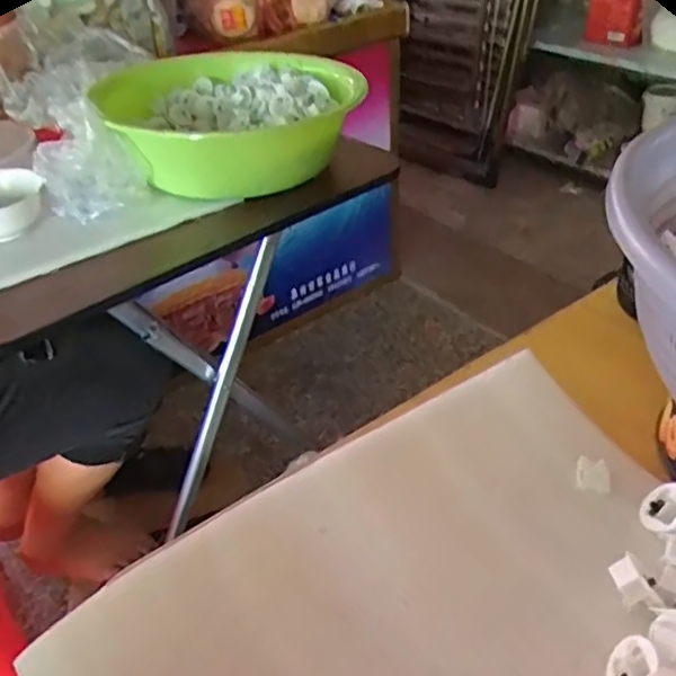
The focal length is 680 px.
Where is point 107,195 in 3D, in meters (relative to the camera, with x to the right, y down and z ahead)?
(-0.264, -0.163, 0.775)

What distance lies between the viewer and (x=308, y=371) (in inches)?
65.61

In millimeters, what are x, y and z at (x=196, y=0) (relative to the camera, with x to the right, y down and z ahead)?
(-295, -705, 1411)

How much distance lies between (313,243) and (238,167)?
80.8 cm

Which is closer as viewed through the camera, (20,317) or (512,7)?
(20,317)

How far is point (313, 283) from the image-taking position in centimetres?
171.4

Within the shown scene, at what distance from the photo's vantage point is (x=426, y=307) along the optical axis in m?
1.697

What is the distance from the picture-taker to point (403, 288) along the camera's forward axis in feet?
5.764

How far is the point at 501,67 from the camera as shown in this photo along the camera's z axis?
2152 mm

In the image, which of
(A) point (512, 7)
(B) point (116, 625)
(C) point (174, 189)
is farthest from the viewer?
(A) point (512, 7)

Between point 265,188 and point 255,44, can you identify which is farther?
point 255,44

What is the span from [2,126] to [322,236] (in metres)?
0.772

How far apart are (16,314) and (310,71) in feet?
1.619

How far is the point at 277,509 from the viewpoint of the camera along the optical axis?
0.395 meters

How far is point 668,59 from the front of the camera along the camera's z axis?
206.7 cm

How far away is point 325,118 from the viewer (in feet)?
2.653

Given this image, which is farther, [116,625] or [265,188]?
[265,188]

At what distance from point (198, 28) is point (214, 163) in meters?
0.845

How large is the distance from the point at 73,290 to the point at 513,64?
6.020 ft

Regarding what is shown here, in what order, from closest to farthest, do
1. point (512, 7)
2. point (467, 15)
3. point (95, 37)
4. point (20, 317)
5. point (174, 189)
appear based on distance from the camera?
point (20, 317), point (174, 189), point (95, 37), point (512, 7), point (467, 15)

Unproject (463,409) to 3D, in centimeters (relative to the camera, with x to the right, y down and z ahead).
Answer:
(8.2, 4.7, 43.9)

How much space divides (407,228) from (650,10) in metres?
1.030

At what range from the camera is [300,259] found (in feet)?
5.276
